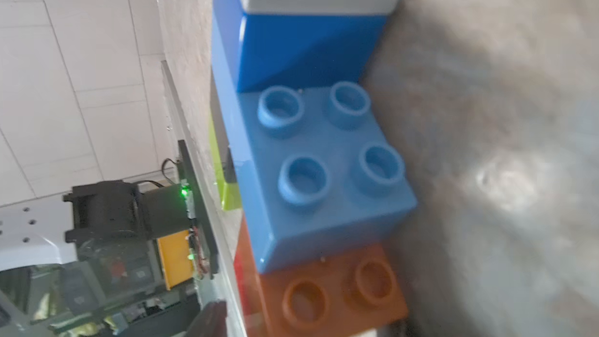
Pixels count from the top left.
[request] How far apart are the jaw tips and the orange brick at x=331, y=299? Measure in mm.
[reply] 26 mm
